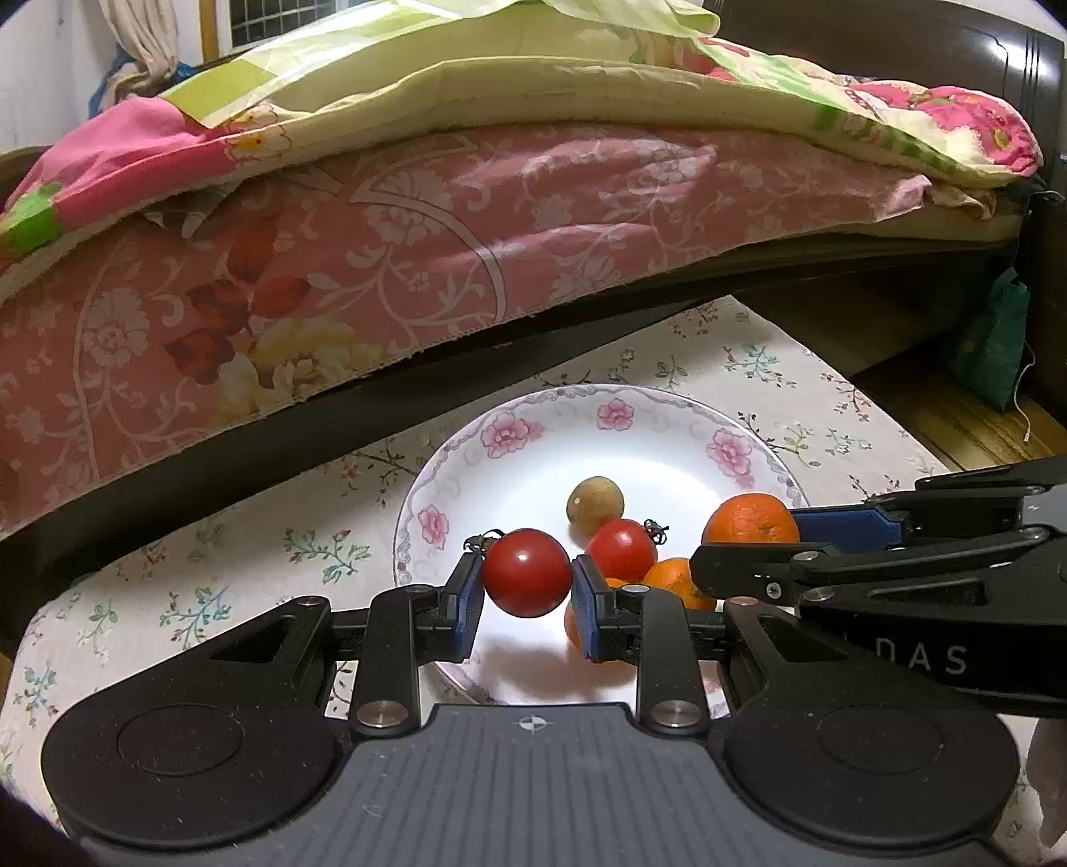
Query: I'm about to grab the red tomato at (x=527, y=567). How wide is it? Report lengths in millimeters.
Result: ~26mm.
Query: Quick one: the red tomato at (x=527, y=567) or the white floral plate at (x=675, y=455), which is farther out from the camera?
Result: The white floral plate.
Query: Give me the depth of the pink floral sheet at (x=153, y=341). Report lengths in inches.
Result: ~7.5in.
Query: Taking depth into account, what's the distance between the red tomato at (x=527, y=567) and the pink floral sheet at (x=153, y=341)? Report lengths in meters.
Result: ~0.212m.
